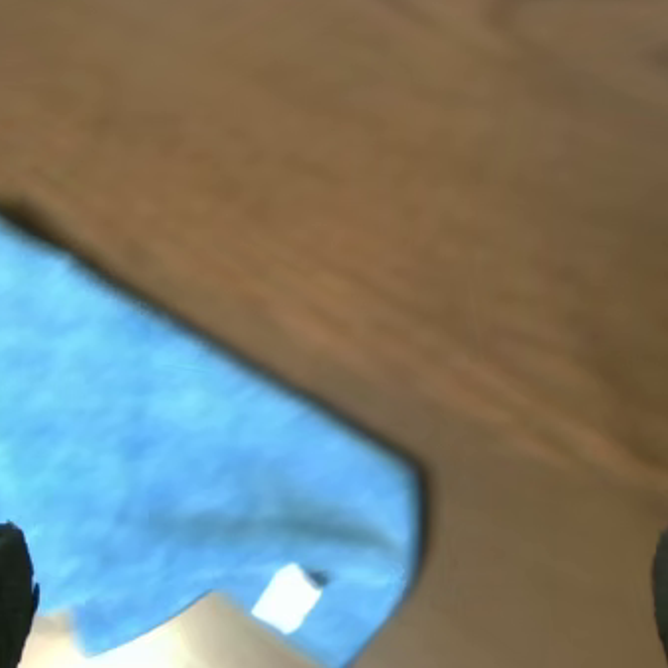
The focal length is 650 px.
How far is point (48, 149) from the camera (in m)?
0.417
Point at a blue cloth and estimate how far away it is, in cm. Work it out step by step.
Position in the image: (94, 431)
Opposite edges: (85, 648), (179, 328)
Size in the image = sqrt((179 - 85)^2 + (648 - 328)^2) = 334 px
Actual size ≈ 17.3 cm
Distance from the camera = focal length * actual size / size in the image = 650 * 17.3 / 334 = 33.7 cm
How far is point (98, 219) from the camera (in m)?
0.396
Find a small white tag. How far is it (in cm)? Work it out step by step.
Position in the image: (292, 593)
Opposite edges: (271, 625), (305, 573)
Size in the image = sqrt((305 - 271)^2 + (625 - 573)^2) = 62 px
Actual size ≈ 3.0 cm
Distance from the camera = focal length * actual size / size in the image = 650 * 3.0 / 62 = 31.5 cm
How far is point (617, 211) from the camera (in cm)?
35.1
